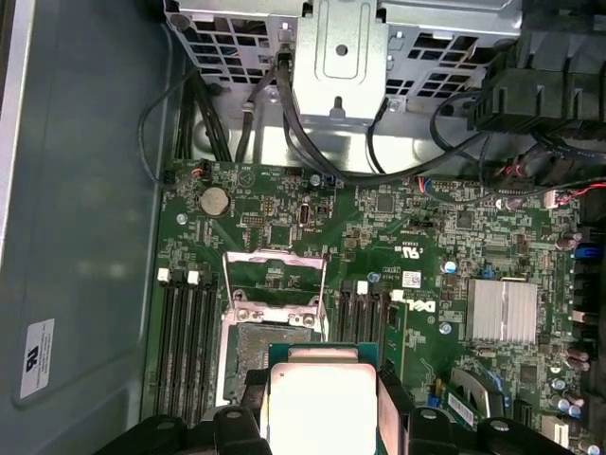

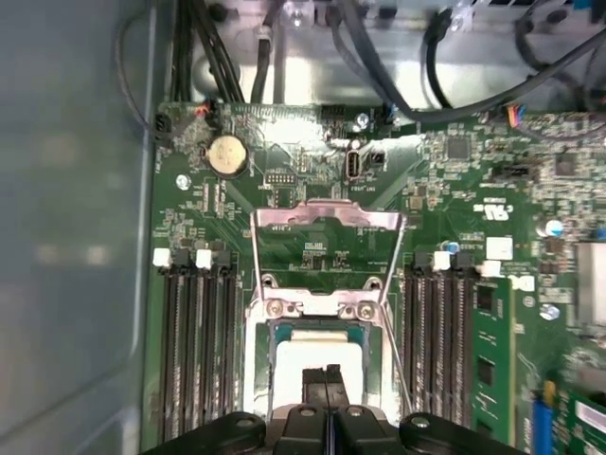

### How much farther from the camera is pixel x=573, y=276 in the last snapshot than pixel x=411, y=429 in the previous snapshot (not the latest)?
9.8 cm

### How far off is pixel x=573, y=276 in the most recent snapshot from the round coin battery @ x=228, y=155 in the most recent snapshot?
19.2 cm

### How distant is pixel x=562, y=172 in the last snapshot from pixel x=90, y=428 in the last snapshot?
25.7 cm

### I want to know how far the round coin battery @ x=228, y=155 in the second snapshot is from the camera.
19.5 cm

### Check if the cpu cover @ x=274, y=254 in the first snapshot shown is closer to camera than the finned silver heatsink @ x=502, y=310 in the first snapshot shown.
yes

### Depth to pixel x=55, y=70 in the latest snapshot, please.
12.1 cm

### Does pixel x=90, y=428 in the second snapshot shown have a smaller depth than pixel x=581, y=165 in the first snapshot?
yes

